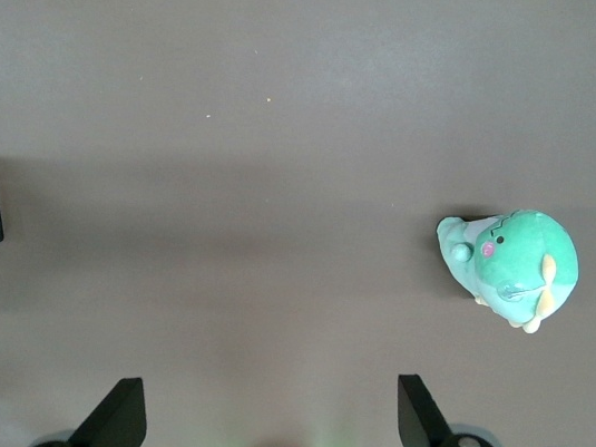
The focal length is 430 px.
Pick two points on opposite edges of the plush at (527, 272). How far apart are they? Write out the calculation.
Physical span ~ 13.7 cm
Edge pixels: (476, 221), (561, 306)
Apparent span = sqrt((561 - 476)**2 + (306 - 221)**2) = 120 px
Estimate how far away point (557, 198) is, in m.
0.59
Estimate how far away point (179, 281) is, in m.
0.64
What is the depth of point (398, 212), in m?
0.60
